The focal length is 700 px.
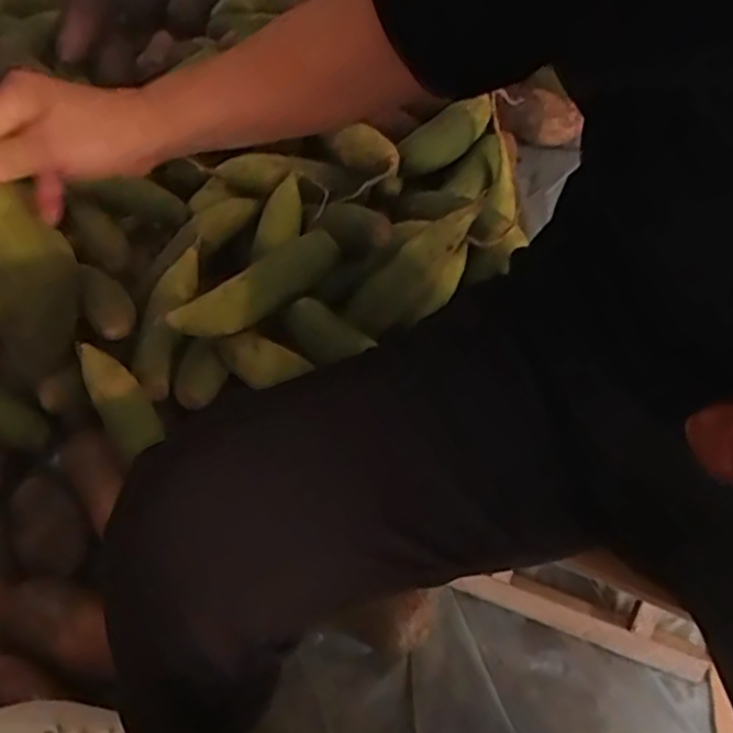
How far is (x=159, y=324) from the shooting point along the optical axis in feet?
2.481

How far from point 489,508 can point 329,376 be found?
0.127 m

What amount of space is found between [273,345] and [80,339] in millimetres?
212

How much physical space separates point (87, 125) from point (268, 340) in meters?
0.384

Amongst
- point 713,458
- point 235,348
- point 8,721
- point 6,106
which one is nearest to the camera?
point 713,458

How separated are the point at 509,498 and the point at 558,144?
842 millimetres

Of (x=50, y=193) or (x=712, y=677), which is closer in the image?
(x=50, y=193)

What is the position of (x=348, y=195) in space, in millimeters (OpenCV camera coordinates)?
(-22, -205, 845)

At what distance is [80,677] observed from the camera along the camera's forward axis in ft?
2.059

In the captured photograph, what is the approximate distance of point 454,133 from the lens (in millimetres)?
937

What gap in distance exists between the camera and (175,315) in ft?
2.415

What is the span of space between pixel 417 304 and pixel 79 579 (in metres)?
0.464

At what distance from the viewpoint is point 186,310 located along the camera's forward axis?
745 mm

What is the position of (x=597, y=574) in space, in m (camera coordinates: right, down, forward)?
(0.169, 0.153, 0.510)

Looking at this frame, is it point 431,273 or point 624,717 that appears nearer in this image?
point 624,717

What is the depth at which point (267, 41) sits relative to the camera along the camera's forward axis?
0.438m

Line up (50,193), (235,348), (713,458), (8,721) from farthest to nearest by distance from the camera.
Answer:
(235,348) → (8,721) → (50,193) → (713,458)

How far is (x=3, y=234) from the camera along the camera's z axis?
448 millimetres

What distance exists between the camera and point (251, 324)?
78.2 cm

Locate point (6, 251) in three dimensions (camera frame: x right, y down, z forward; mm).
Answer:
(-238, -76, 457)

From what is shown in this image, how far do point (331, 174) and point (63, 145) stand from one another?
0.479m

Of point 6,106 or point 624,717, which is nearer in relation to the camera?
point 6,106

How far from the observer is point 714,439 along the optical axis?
0.993 ft
